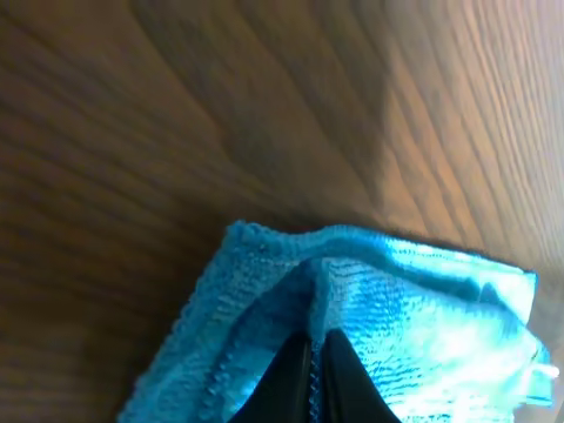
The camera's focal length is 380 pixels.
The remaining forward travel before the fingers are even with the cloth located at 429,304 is 4.2 centimeters.
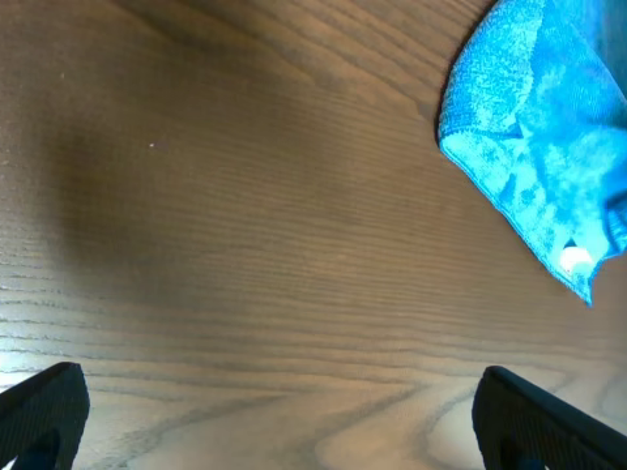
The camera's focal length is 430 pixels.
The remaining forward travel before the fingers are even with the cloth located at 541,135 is 26.3 centimeters.
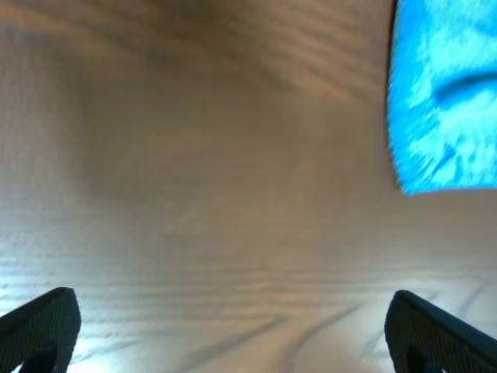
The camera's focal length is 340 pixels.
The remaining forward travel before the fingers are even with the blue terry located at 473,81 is 26.4 centimeters.
